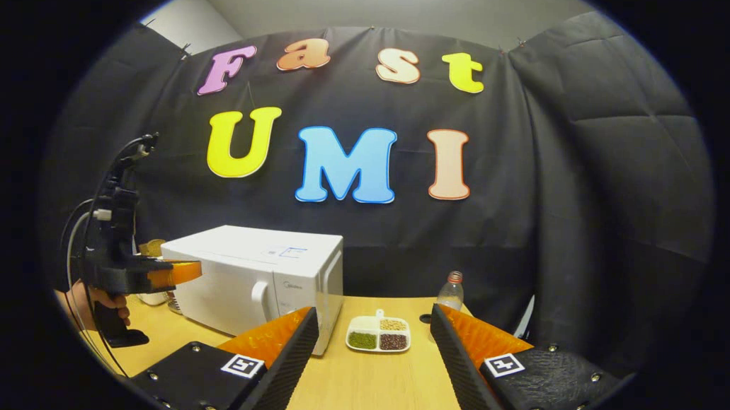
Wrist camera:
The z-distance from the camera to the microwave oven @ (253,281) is 34.5 centimeters.
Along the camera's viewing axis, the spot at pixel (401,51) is 78.3 centimeters out.
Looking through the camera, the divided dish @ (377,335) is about 45.3 centimeters away.
